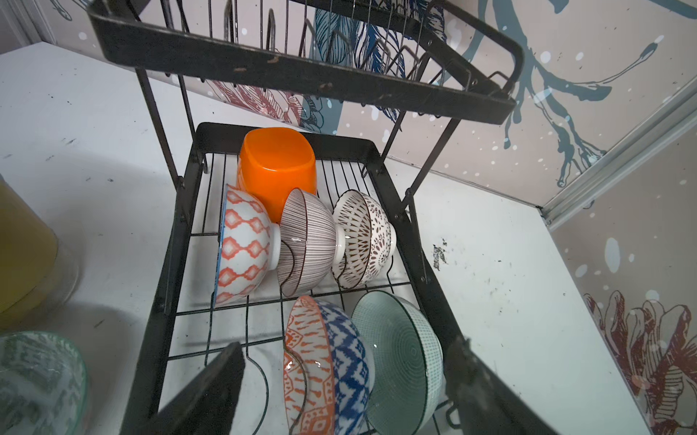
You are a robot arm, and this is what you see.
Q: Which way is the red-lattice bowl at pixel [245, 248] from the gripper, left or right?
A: left
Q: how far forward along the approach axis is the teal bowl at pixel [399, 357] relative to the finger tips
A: 8.4 cm
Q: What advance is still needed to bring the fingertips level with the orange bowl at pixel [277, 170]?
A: 21.9 cm
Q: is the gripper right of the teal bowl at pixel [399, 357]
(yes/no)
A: no
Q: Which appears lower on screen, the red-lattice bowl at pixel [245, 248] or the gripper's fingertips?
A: the gripper's fingertips
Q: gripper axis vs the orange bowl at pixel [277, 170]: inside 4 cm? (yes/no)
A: no
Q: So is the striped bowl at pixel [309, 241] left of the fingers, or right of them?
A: left
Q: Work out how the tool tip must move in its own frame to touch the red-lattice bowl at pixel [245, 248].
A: left: 8.6 cm, down: 3.5 cm and forward: 11.8 cm
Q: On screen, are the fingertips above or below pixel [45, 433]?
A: above
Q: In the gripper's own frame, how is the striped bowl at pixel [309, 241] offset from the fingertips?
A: left: 3.3 cm, down: 3.7 cm and forward: 13.2 cm
